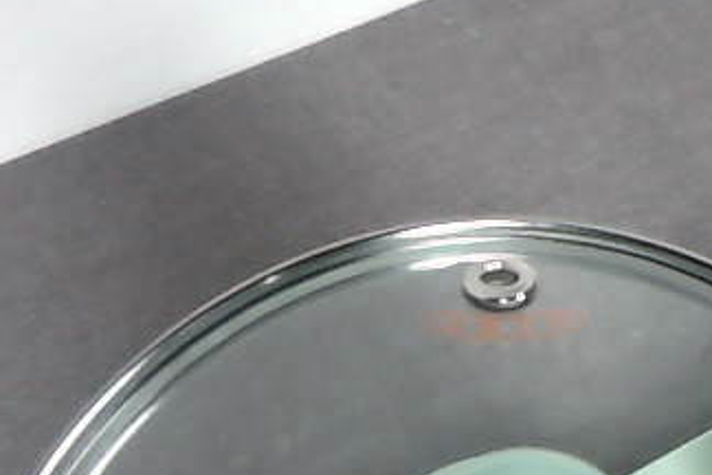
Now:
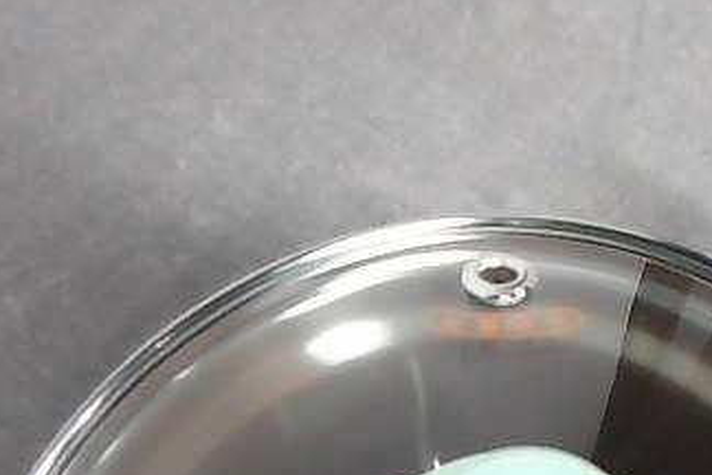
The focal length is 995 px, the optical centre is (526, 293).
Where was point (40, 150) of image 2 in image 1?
[659, 134]
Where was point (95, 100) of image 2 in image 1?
[699, 111]
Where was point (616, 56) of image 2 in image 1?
out of view
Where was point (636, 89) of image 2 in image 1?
out of view
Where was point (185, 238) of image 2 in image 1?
out of view
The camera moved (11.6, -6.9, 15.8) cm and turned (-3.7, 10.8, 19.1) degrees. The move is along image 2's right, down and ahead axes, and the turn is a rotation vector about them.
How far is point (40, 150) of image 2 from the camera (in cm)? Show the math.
Same point in image 1: (659, 134)
Lens distortion: small
Corrected for the turn = (659, 134) rotated by (3.7, -10.8, -19.1) degrees = (404, 65)
Shift in x = 404 - 40 = 364 px
Pixels from centre = 404 - 526 = -122 px
Depth = (focal length · move right - pixels from centre · move ahead) / shift = (995 · 11.6 - (-122) · 15.8) / 364 = (11542 - (-1927.6)) / 364 = 13469.6 / 364 = 37.0 cm
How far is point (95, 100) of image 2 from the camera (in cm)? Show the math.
Same point in image 1: (699, 111)
Lens distortion: small
Corrected for the turn = (699, 111) rotated by (3.7, -10.8, -19.1) degrees = (434, 31)
Shift in x = 434 - 95 = 339 px
Pixels from centre = 434 - 526 = -92 px
Depth = (focal length · move right - pixels from centre · move ahead) / shift = (995 · 11.6 - (-92) · 15.8) / 339 = (11542 - (-1453.6)) / 339 = 12995.6 / 339 = 38.3 cm
